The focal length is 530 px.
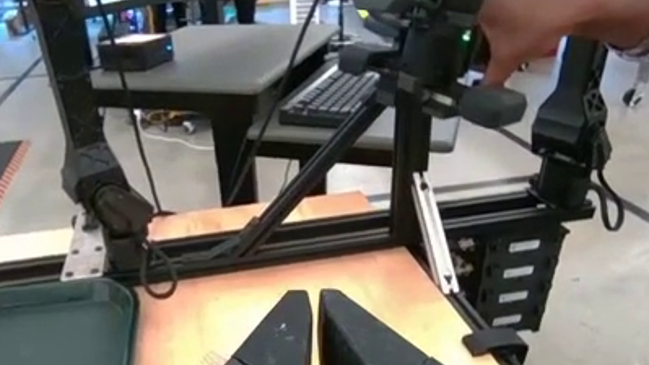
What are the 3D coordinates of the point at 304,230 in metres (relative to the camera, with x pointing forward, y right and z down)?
(0.711, -0.028, 0.065)

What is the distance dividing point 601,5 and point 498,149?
9.517 feet

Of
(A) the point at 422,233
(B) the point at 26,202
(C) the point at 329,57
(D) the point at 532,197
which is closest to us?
(A) the point at 422,233

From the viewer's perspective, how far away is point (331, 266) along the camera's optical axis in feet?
2.173

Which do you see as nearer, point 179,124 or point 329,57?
point 329,57

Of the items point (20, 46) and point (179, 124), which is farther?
point (20, 46)

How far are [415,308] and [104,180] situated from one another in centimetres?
37.7

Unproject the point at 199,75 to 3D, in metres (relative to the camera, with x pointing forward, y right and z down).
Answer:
(0.982, -0.235, -0.197)

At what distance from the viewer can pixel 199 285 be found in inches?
24.49

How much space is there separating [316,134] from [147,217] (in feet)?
1.174

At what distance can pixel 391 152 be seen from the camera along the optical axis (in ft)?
2.839

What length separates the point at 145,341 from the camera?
1.736 ft

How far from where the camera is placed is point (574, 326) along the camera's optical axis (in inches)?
72.04

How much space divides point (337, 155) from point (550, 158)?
0.324 metres

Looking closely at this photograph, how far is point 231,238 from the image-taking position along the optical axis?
68.0 centimetres

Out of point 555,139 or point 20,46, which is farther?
point 20,46

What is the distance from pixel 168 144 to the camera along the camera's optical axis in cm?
332.7

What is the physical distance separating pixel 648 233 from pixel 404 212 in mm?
2147

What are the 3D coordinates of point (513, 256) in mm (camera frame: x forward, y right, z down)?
(750, 258, 104)

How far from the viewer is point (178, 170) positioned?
295.8cm

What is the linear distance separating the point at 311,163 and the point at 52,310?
35.0cm

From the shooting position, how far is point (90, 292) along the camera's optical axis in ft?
1.931

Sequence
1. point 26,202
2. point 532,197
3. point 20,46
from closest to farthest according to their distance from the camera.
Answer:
point 532,197
point 26,202
point 20,46
